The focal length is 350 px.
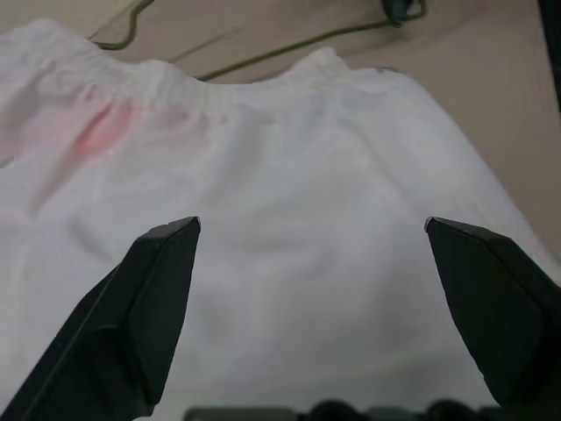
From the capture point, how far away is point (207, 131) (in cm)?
24.5

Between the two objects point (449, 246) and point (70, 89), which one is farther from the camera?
point (70, 89)

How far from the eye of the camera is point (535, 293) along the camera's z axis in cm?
6.4

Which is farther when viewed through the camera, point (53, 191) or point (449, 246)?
point (53, 191)

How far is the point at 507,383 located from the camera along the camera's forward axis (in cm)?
6.9

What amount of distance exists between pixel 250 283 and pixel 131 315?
0.372 ft

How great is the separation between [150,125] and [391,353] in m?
0.220

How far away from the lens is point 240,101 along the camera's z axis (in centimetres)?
26.8

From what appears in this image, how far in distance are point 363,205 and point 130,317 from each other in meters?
0.158

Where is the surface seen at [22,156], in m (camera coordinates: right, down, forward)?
(-0.187, -0.042, 0.248)

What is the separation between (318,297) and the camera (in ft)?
0.548

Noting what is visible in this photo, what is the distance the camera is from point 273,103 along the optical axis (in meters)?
0.262

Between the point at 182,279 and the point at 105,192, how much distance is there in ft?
0.511

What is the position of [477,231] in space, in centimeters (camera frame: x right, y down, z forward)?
(4.9, 0.4, 8.6)

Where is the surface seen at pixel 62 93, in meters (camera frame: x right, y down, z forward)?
(-0.190, -0.106, 0.298)

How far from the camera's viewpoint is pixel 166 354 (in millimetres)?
75

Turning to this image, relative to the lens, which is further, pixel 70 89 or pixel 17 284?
pixel 70 89

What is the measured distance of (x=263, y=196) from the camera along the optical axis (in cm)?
20.8

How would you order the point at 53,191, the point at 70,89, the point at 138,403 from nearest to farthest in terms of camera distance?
the point at 138,403
the point at 53,191
the point at 70,89

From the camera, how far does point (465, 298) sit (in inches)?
3.35

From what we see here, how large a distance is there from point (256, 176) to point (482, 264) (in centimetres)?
15.6

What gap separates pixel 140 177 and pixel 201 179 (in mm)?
40

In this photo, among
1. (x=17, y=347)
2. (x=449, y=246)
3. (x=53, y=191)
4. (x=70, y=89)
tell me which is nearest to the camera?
(x=449, y=246)
